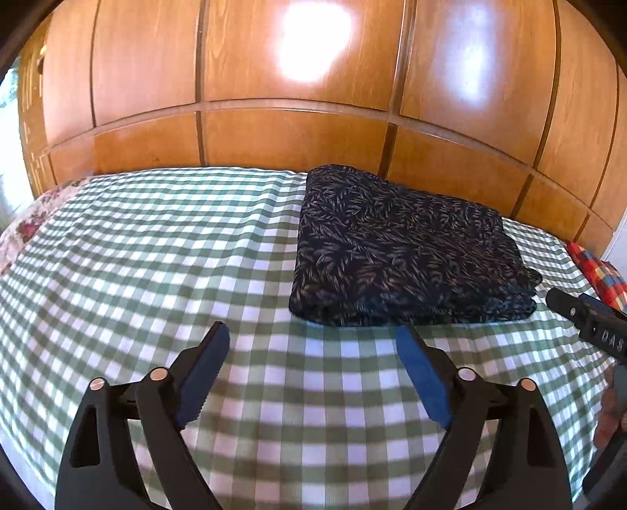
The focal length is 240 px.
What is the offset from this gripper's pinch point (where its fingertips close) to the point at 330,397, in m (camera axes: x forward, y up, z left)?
(0.017, -0.059, -0.011)

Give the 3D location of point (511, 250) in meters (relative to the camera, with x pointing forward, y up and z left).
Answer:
(0.237, 0.014, -0.257)

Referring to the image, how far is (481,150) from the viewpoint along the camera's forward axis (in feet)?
1.215

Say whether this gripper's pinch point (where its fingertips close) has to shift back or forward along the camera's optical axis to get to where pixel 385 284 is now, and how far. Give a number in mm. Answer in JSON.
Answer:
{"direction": "forward", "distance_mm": 41}

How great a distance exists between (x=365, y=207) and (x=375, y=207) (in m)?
0.013

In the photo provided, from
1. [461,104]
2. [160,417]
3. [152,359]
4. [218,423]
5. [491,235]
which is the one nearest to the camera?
[160,417]

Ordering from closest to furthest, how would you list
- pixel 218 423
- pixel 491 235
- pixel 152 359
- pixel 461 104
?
pixel 218 423 → pixel 152 359 → pixel 491 235 → pixel 461 104

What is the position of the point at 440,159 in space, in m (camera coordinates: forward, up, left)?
(0.403, 0.202, -0.251)

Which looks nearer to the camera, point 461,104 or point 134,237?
point 134,237

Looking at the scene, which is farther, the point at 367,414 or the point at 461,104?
the point at 461,104

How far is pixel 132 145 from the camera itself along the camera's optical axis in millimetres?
419

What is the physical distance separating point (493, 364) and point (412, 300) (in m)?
0.118

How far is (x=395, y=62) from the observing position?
297 millimetres

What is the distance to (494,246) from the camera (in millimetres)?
245

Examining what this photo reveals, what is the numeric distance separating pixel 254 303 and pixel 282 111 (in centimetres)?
36.2

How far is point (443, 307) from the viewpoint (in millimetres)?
174

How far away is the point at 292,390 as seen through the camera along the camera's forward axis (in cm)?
15.0

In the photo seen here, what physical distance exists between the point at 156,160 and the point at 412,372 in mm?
624

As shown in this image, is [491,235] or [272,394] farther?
[491,235]

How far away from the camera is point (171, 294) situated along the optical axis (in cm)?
20.2

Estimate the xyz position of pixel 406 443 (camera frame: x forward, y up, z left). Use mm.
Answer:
(119, -122, -62)

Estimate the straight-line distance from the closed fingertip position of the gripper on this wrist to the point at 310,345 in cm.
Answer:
5.7

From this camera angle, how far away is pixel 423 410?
0.137 metres

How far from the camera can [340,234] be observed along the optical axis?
0.699 feet

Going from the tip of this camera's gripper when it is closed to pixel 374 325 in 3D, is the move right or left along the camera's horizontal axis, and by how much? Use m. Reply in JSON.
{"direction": "right", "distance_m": 0.050}

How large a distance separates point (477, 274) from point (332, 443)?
0.636ft
